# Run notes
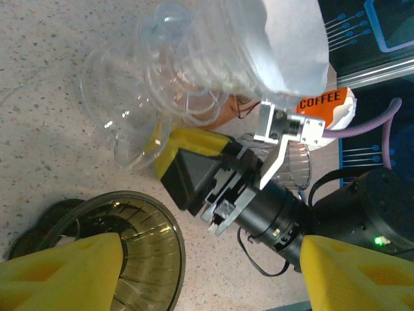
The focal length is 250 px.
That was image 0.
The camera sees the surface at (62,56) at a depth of 0.225 metres.
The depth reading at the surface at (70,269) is 0.064 metres.
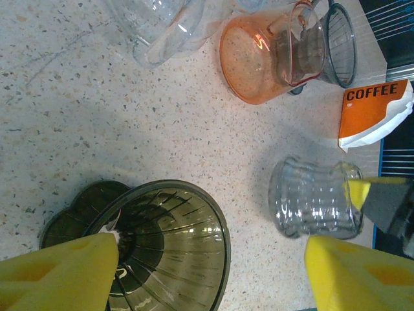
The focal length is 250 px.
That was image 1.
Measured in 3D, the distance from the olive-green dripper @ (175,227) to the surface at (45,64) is 0.146 metres.
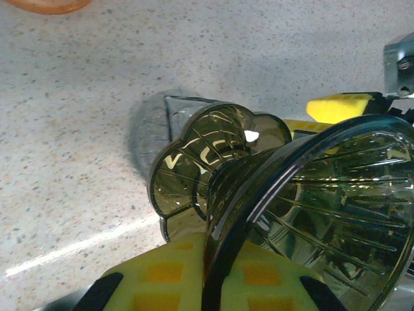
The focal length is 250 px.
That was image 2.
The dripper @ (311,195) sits 0.137 metres from the camera.
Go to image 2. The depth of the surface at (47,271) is 0.232 metres.
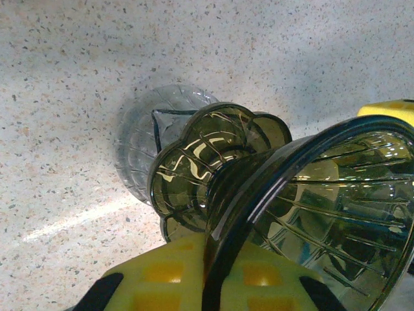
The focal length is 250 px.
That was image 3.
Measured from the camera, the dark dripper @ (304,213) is 0.136 metres away.
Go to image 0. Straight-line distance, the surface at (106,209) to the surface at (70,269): 0.114 metres.
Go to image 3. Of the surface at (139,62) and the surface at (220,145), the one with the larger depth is the surface at (139,62).
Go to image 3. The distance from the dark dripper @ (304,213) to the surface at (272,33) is 0.198 metres.
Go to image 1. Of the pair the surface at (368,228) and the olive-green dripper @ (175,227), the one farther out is the surface at (368,228).
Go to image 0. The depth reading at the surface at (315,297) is 0.082 metres.
